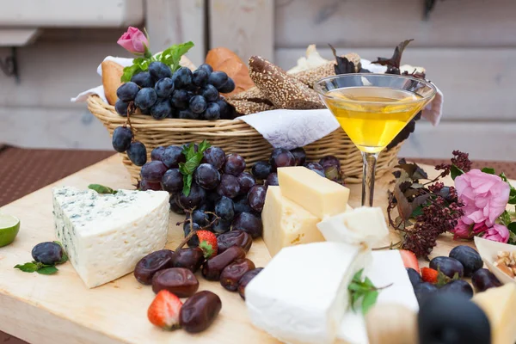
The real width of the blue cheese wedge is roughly 10.2 centimetres.
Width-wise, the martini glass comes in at 9.6 centimetres.
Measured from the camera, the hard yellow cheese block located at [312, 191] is 67.3 centimetres away.
